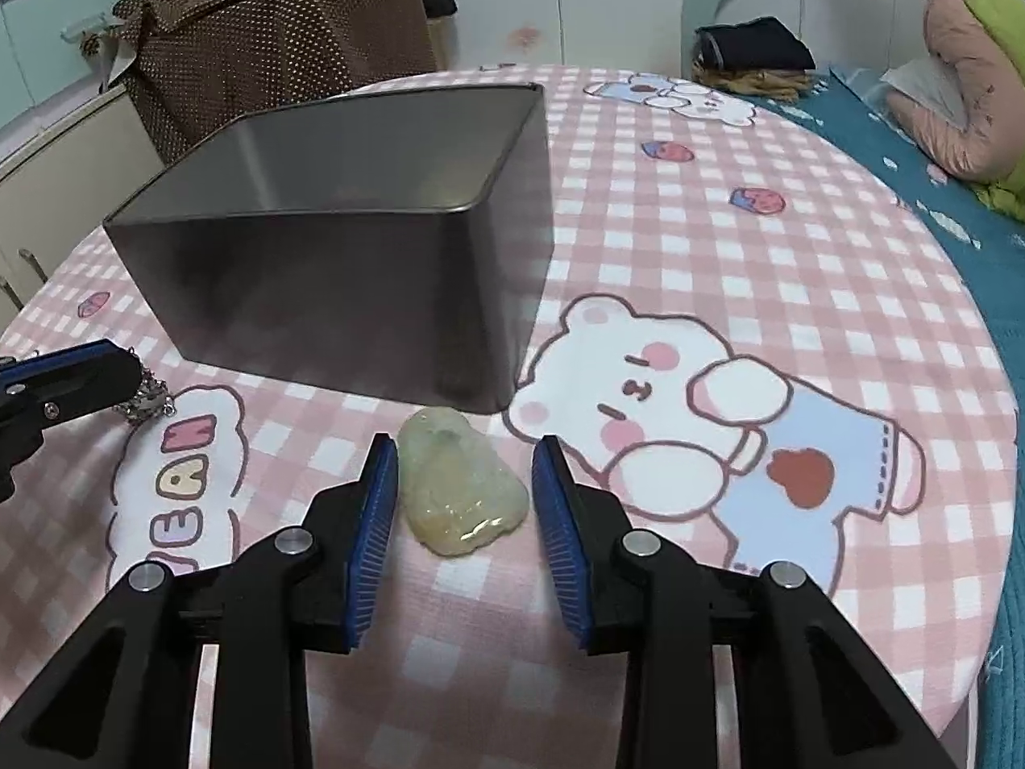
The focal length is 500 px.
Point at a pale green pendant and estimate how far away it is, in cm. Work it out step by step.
Location: (459, 487)
Edges: (402, 517), (495, 449)
Span in pixels = sqrt((495 - 402)^2 + (517 - 449)^2) = 115 px
Physical span: about 3.0 cm
Distance from the camera = focal length * physical span / span in pixels = 500 * 3.0 / 115 = 13.0 cm
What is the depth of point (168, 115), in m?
0.837
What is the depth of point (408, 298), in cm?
11.6
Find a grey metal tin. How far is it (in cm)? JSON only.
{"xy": [330, 301], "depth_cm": 12.5}
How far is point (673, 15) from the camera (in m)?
1.168
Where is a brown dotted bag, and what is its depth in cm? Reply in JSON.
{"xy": [282, 35], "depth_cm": 68.3}
